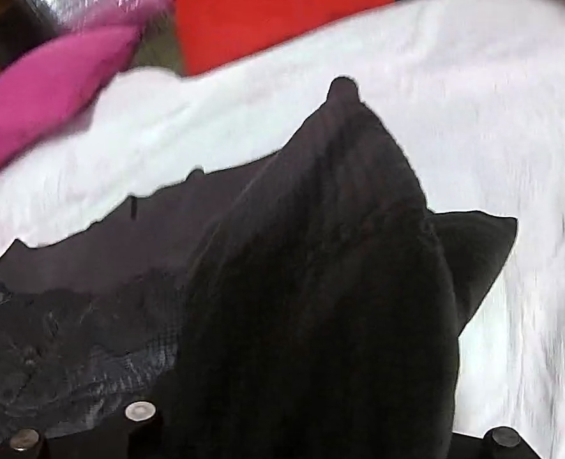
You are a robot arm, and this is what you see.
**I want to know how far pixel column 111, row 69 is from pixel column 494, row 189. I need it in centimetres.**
61.2 centimetres

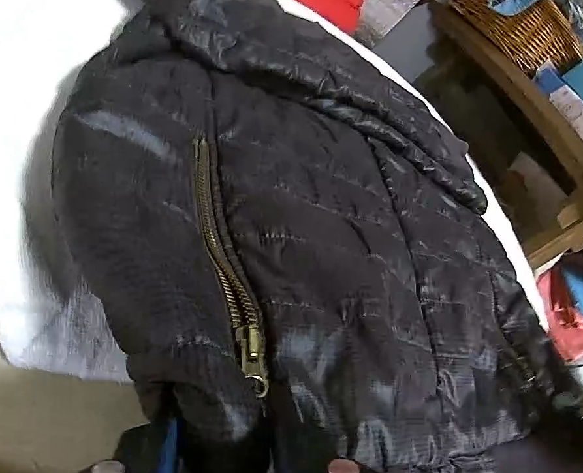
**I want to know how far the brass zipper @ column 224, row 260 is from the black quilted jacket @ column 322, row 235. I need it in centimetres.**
6.9 centimetres

